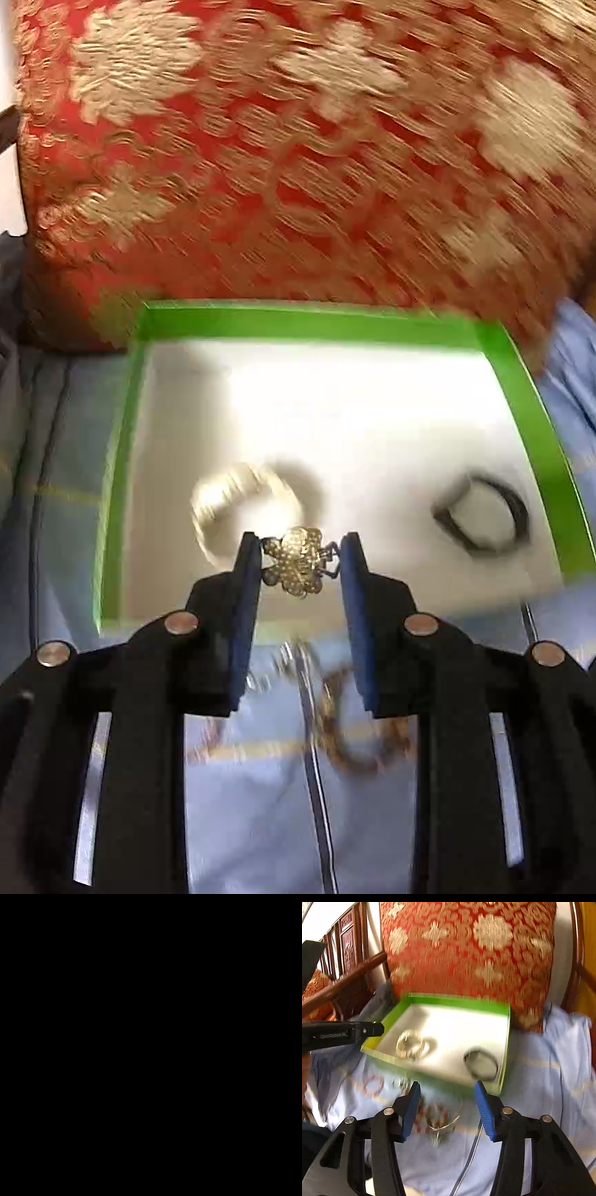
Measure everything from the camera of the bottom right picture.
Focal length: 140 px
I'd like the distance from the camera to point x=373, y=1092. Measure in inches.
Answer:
10.4 inches
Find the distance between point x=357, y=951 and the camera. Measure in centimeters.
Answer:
46.5 centimeters
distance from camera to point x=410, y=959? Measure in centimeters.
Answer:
28.0 centimeters
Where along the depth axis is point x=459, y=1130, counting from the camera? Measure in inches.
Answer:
8.1 inches
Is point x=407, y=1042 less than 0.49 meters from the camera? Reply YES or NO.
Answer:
YES
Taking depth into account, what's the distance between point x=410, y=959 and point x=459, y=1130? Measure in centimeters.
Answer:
38.1 centimeters
